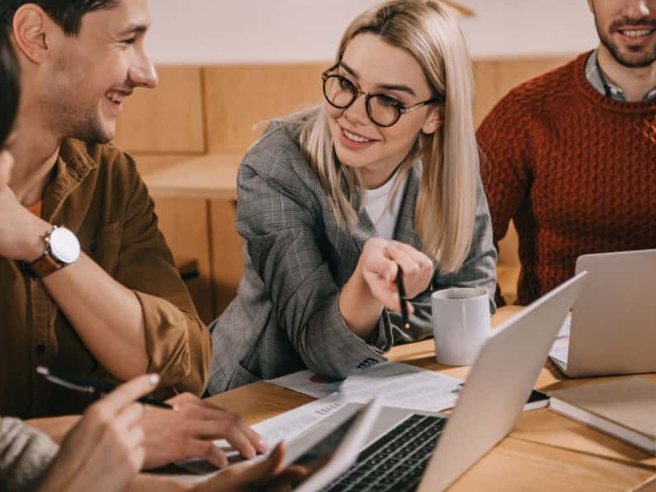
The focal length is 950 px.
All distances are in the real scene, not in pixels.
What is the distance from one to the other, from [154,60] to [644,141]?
7.18ft

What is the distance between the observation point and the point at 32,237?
128cm

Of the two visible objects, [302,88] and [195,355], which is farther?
[302,88]

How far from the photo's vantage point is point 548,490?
105cm

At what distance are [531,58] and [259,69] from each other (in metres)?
0.96

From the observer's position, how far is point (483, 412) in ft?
3.45

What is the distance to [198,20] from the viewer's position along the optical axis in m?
3.68

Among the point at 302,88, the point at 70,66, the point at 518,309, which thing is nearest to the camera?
the point at 70,66

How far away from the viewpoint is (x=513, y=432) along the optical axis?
1223 millimetres

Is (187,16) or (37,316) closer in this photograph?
(37,316)

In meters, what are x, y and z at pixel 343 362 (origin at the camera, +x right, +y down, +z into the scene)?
(0.02, 0.18, 1.45)

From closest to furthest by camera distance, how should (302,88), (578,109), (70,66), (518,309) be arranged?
(70,66) < (518,309) < (578,109) < (302,88)

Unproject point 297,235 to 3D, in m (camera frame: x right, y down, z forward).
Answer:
(-0.05, -0.02, 1.62)

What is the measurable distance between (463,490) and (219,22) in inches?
114

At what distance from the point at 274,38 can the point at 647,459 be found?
8.93 feet

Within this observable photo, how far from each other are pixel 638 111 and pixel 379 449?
1.26 m

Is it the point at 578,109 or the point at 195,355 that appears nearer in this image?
the point at 195,355

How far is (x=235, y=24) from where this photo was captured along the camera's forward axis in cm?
363

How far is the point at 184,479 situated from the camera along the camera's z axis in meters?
1.10

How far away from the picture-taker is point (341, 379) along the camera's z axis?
1.46 meters

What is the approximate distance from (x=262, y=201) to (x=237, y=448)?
0.60 metres

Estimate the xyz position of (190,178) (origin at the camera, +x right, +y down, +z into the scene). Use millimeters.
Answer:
(-453, -221, 3094)

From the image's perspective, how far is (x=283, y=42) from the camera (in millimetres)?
3585
